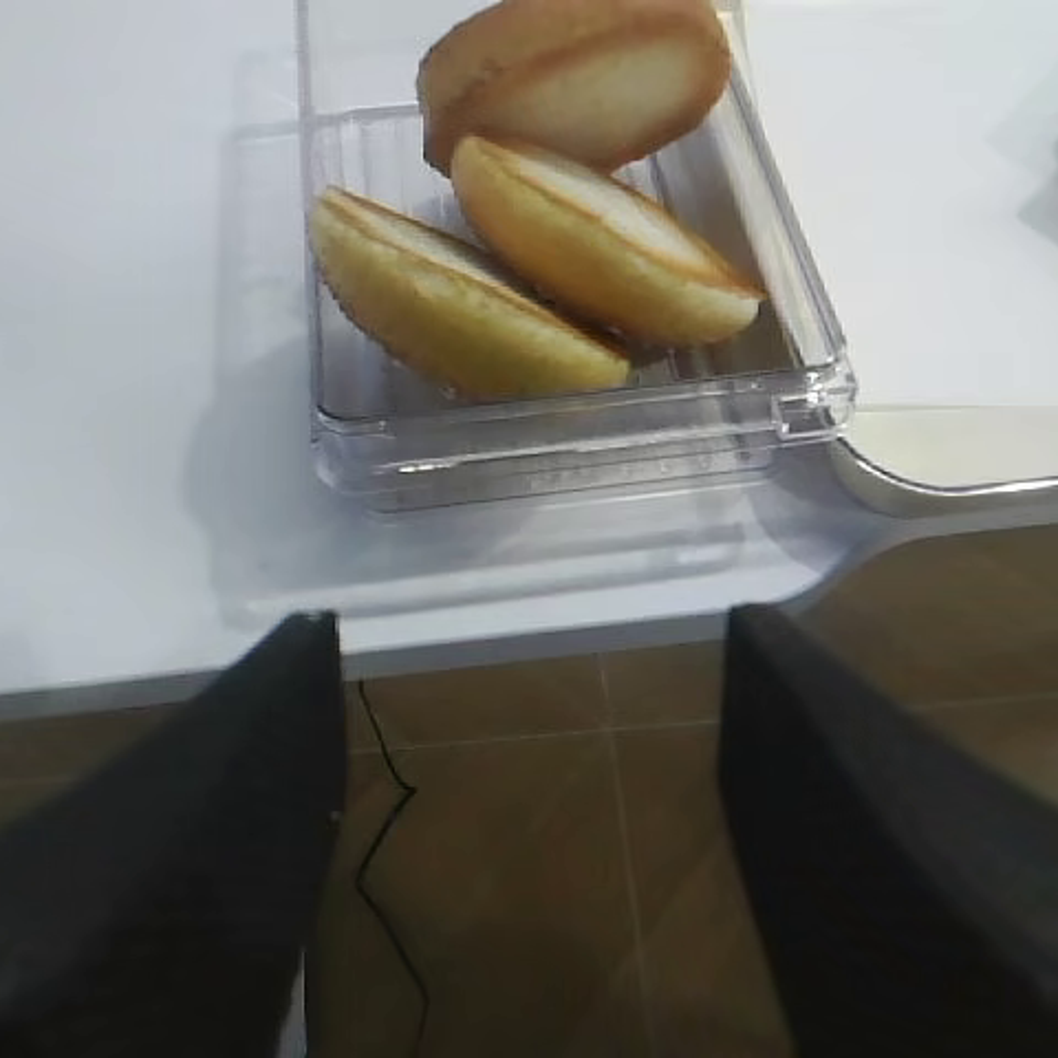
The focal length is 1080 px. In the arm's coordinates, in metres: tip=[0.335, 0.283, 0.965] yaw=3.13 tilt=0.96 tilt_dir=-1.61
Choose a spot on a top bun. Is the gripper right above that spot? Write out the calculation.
Top bun: pixel (596, 82)
Going straight down, the gripper lands at: (493, 959)
Error right in the image ≈ 0.026 m
Error up in the image ≈ 0.215 m
Image right, in the arm's axes = (cos(yaw), sin(yaw)) = (cos(3.13), sin(3.13)) = (-1.000, 0.012)
Image up, in the arm's axes = (-sin(yaw), cos(yaw)) = (-0.012, -1.000)
Move = error right · image right + error up · image up = 0.026 · (-1.000, 0.012) + 0.215 · (-0.012, -1.000) = (-0.029, -0.215) m
Goal = tip + move = (0.335, 0.283) + (-0.029, -0.215) = (0.306, 0.068) m
Length of the move = √((-0.029)² + (-0.215)²) = 0.217 m
Lined up (within 0.02 m)? 0.217 ≥ 0.02, so no
